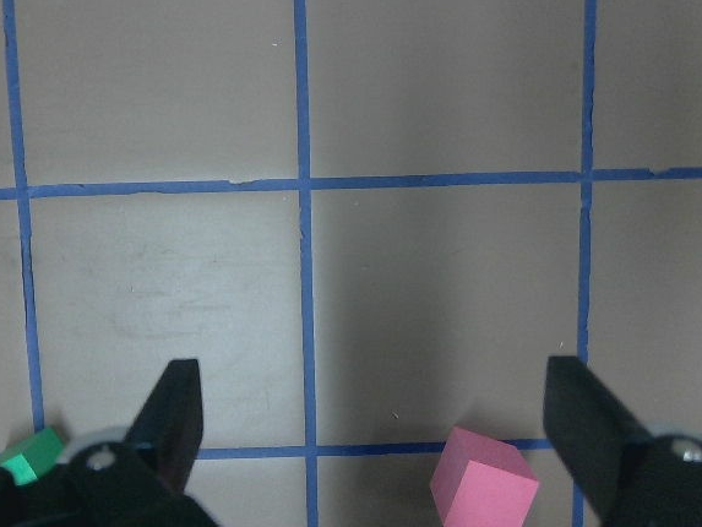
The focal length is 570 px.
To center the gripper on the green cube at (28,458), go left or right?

left

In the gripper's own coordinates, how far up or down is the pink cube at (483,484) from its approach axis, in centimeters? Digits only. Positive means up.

-21.4

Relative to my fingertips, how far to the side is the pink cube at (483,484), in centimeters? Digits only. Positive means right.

10.1

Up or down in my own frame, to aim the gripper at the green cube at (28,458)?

down

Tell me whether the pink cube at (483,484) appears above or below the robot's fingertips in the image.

below

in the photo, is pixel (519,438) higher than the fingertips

no

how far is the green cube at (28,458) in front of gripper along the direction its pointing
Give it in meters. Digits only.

0.256

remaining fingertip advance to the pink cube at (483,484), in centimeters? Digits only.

25.0

